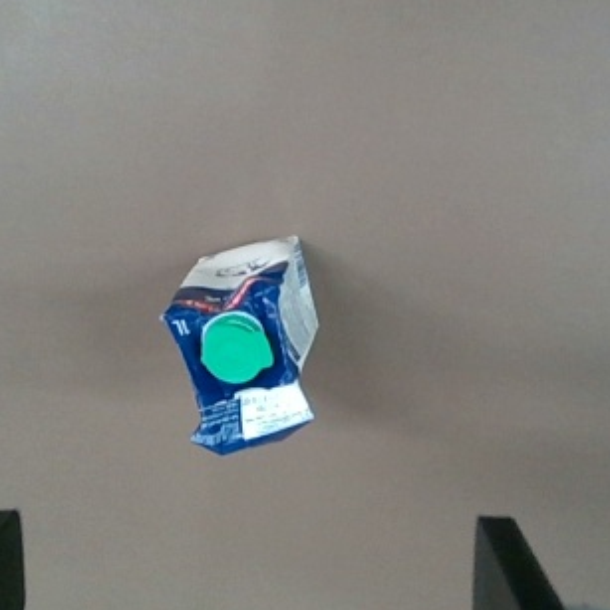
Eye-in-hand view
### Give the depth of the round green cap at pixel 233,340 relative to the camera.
About 36.4 cm from the camera.

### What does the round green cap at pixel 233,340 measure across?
3.4 cm

